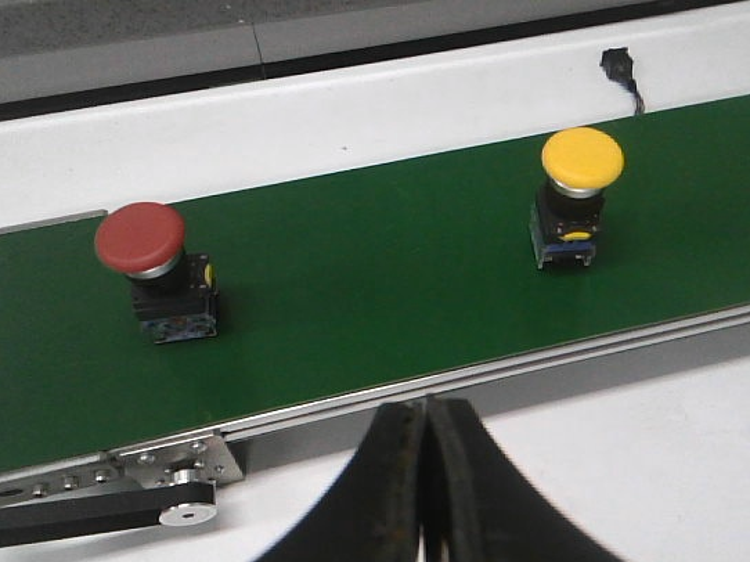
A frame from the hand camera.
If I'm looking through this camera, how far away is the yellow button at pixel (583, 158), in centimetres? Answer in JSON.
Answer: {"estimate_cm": 31.3}
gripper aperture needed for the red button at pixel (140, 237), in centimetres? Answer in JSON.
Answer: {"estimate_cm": 3.7}
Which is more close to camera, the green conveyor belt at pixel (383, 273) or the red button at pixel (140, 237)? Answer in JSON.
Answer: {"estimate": "red button"}
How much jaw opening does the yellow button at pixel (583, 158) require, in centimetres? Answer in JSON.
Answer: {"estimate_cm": 3.7}
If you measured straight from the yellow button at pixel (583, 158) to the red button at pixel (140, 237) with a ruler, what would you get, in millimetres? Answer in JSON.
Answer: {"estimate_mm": 203}
